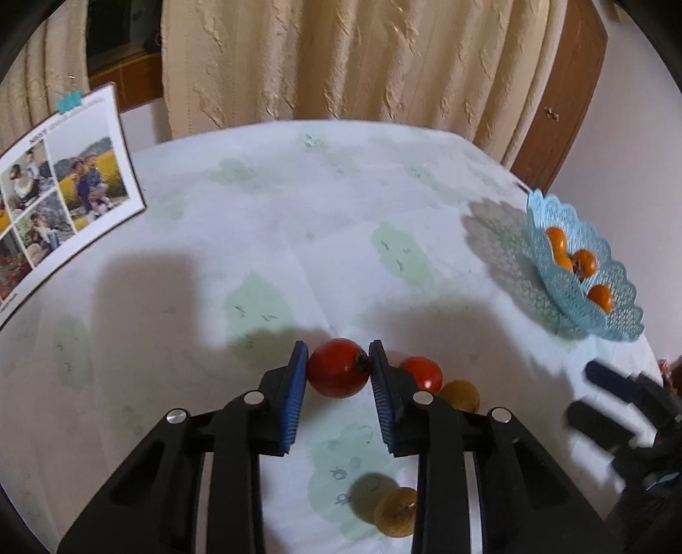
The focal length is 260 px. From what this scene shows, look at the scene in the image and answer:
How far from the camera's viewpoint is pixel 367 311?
17.0 cm

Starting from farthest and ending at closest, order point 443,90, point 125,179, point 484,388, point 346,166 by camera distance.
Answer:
1. point 443,90
2. point 346,166
3. point 125,179
4. point 484,388

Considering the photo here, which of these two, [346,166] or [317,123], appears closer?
[346,166]

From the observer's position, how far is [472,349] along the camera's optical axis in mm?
161

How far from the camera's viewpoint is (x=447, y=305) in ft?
0.597

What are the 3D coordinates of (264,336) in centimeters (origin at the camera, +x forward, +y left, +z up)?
(14.9, 4.4, -3.3)

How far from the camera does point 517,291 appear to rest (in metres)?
0.203

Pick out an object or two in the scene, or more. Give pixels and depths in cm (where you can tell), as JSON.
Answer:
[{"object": "wooden cabinet", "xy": [567, 107]}, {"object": "photo calendar", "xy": [64, 205]}, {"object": "brownish-yellow fruit", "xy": [461, 395], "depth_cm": 11.9}, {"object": "basket", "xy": [614, 315]}, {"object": "red tomato-like fruit", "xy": [338, 373], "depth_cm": 11.1}, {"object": "round table", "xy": [273, 200], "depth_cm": 22.9}]

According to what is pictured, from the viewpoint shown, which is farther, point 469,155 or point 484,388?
point 469,155

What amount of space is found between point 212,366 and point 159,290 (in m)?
0.074

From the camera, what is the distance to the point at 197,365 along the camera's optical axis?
13.0 cm

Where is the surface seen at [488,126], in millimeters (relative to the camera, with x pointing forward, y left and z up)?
(697, -528, 547)

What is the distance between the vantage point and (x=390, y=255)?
0.206m

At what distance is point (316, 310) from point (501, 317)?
147mm

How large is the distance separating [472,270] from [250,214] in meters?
0.201

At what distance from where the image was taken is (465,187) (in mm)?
310

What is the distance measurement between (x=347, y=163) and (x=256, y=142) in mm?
119

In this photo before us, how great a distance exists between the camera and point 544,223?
0.837ft
